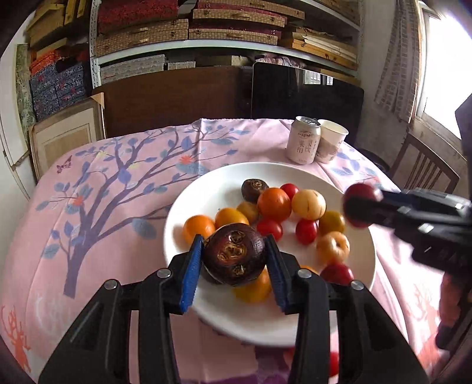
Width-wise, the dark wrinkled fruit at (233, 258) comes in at 3.9 cm.
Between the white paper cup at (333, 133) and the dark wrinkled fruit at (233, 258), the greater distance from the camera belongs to the white paper cup.
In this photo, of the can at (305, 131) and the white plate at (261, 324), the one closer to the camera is the white plate.
